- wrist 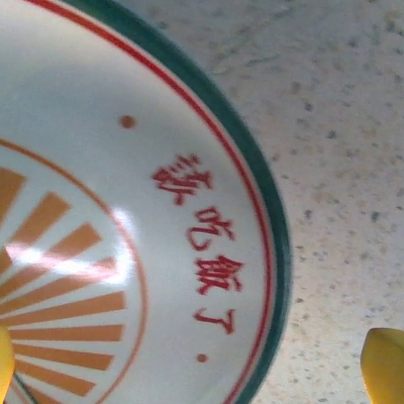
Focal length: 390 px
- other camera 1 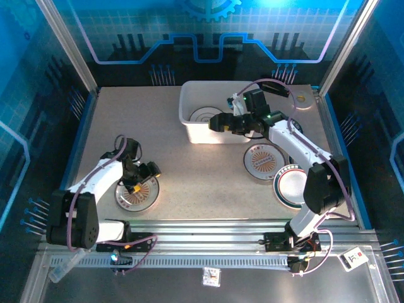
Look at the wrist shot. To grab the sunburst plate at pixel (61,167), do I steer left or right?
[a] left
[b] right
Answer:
[a] left
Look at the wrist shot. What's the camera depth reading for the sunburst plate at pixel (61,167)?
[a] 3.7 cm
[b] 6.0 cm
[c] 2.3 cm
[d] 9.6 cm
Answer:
[d] 9.6 cm
